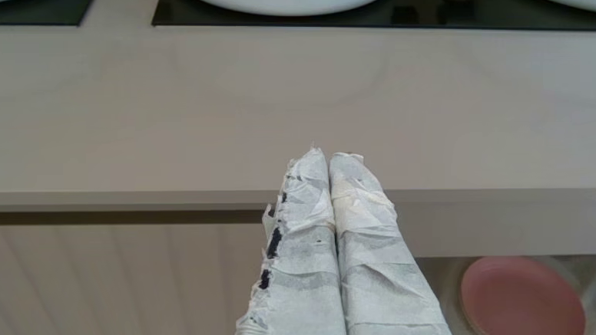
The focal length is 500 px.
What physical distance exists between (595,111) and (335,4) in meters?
0.303

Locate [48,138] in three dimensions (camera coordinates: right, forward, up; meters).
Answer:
(-0.216, 0.429, 0.025)

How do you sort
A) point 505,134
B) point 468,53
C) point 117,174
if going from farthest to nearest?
point 468,53
point 505,134
point 117,174

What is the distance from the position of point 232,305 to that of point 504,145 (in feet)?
0.971

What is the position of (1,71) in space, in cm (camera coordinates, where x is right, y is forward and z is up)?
(-30.1, 50.5, 9.7)

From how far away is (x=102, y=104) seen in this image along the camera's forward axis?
0.470 m

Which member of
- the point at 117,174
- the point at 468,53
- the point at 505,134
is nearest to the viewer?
the point at 117,174

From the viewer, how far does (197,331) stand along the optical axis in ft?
1.687

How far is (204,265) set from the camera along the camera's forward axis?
444mm

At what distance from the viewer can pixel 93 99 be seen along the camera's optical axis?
1.560 ft

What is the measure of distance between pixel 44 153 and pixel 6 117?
2.82 inches

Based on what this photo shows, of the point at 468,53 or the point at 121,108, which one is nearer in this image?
the point at 121,108

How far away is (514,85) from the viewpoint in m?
0.529

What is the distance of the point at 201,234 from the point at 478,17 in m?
0.445

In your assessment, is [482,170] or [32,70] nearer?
[482,170]

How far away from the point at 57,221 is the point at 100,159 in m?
0.062

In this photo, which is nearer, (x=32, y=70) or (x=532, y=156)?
(x=532, y=156)

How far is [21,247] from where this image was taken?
1.363 feet

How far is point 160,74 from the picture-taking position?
0.513 metres

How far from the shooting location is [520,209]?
432 millimetres

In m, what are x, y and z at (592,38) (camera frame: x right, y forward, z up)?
(0.351, 0.614, 0.153)

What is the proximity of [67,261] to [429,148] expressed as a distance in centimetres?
33.2

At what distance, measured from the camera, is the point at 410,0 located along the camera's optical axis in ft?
2.183
